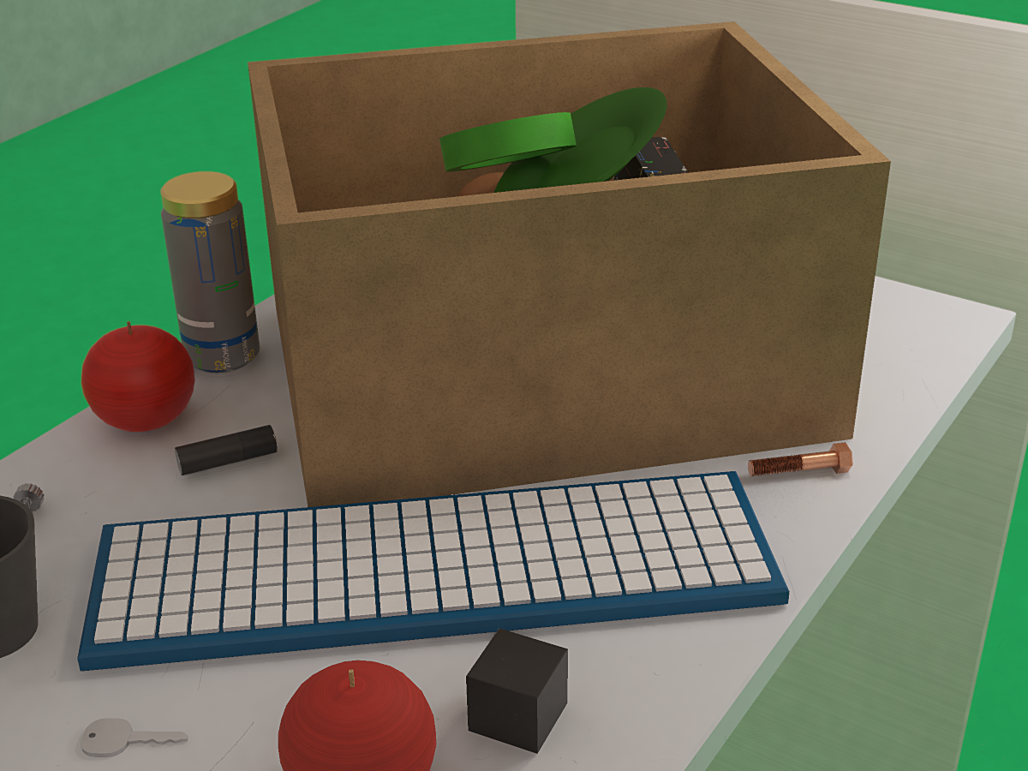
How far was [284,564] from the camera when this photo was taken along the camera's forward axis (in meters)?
0.92

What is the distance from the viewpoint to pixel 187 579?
89.9 centimetres

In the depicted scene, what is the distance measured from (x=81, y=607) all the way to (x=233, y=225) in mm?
323

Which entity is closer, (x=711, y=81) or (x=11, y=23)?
(x=711, y=81)

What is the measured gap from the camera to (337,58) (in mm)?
1118

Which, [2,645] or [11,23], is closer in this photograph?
[2,645]

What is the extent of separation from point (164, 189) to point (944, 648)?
965 millimetres

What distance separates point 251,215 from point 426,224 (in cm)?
275.3

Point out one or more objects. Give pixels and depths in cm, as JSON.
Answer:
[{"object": "plate", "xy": [596, 142], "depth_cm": 107.4}]

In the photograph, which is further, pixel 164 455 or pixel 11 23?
pixel 11 23

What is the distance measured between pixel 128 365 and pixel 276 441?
11.9cm

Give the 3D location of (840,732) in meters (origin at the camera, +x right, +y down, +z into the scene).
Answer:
(0.385, 0.409, 1.681)

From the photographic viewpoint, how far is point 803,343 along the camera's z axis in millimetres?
997

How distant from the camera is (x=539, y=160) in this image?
1097 millimetres

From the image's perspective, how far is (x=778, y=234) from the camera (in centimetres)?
94.6

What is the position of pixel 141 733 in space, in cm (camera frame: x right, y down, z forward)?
(-21.0, 19.7, 80.7)

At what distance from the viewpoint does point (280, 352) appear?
116.9 cm

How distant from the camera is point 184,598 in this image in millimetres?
884
